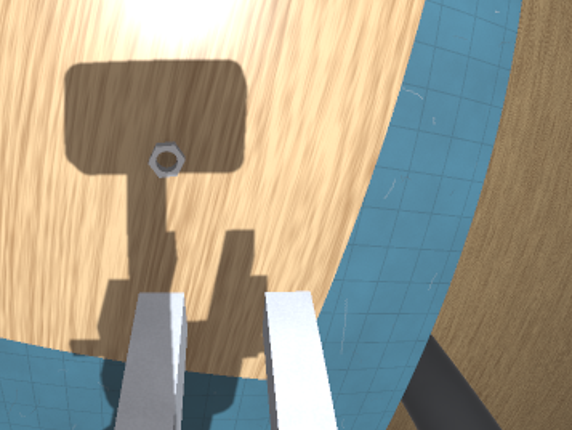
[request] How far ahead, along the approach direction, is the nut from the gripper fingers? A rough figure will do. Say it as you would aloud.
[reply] Ten centimetres.
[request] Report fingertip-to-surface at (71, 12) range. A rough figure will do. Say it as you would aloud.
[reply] Sixteen centimetres.
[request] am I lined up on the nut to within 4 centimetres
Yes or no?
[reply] Yes.
